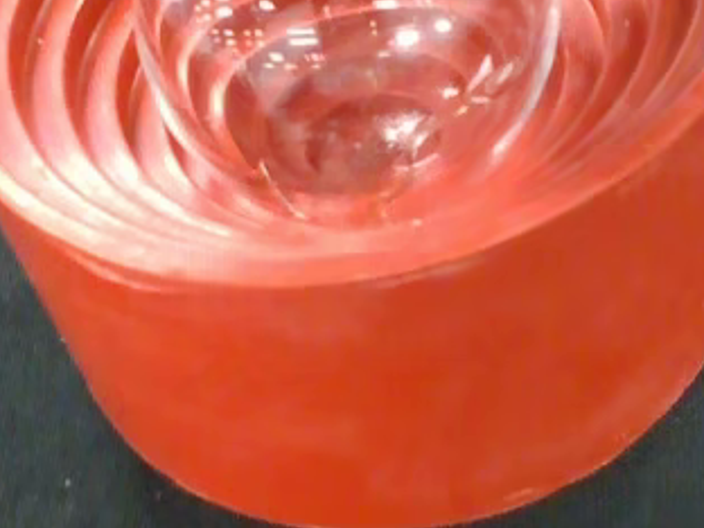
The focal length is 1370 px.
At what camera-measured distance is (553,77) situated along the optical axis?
0.161 metres

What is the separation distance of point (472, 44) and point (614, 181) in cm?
3.3

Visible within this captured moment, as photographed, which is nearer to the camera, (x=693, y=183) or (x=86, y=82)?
(x=693, y=183)

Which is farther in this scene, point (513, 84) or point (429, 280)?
point (513, 84)

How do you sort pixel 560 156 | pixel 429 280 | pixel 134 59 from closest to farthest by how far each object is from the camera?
pixel 429 280 → pixel 560 156 → pixel 134 59

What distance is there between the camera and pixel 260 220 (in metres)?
0.157

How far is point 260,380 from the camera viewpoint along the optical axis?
14.1 centimetres

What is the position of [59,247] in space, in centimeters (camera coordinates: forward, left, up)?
(13.7, 2.9, 0.2)

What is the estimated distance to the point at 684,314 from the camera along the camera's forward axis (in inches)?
6.18

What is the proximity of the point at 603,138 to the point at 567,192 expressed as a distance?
0.044 feet

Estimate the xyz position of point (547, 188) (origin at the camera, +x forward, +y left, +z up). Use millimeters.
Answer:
(133, -19, 7)

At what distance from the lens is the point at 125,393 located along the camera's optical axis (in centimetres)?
15.8

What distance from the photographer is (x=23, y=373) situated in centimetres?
18.7

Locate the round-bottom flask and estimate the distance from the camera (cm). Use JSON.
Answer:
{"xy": [362, 57], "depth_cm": 15.7}

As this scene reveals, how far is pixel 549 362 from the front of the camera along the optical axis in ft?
0.474

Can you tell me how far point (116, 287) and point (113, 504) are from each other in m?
0.046

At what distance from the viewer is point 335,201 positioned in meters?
0.160

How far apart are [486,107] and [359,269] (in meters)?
0.038
